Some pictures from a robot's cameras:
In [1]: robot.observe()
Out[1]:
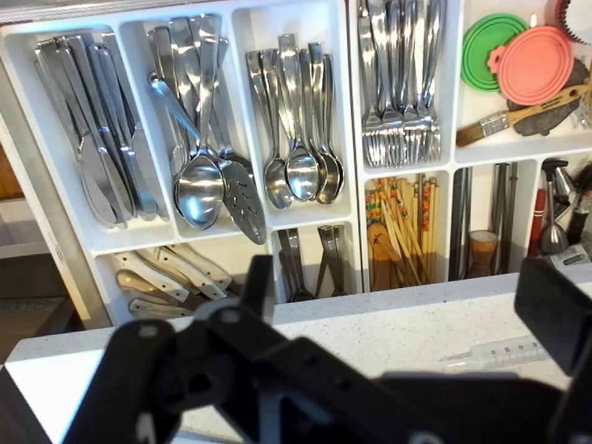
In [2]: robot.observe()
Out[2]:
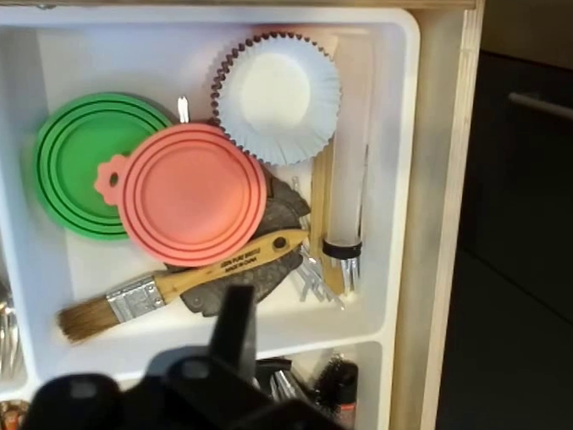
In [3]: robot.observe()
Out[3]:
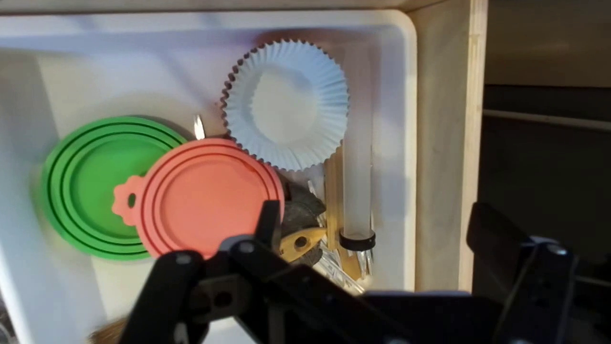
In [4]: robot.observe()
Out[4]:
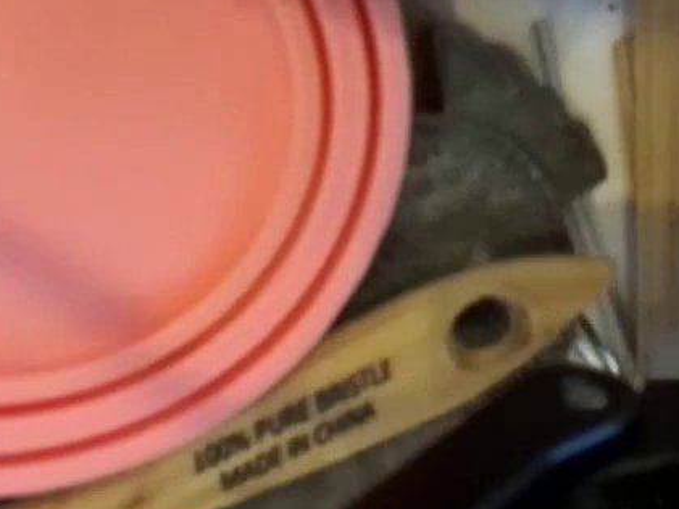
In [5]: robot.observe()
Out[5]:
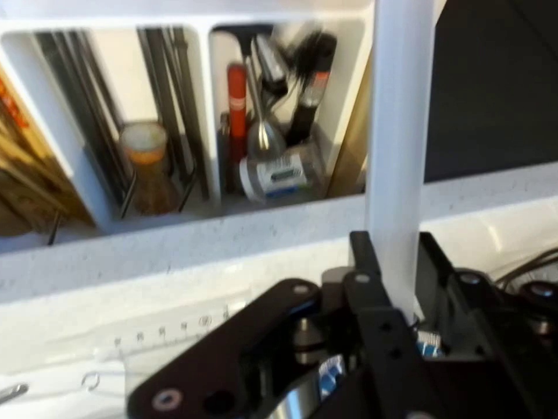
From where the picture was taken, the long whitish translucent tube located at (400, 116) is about 6.2 inches away.
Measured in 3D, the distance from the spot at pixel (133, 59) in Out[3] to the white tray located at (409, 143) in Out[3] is 7.1 inches.
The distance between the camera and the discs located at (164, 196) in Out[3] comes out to 8.8 inches.
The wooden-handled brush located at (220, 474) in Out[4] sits 6.5 inches from the camera.
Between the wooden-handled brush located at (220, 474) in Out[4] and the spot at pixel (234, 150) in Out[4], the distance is 1.7 inches.
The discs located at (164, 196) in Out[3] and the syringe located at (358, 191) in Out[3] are 5.4 inches apart.
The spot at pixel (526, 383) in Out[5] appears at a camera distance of 2.9 inches.
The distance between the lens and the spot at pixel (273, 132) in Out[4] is 6.3 inches.
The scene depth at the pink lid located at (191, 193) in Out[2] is 15.7 inches.
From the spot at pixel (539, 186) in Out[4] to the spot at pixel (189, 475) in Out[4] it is 2.5 inches.
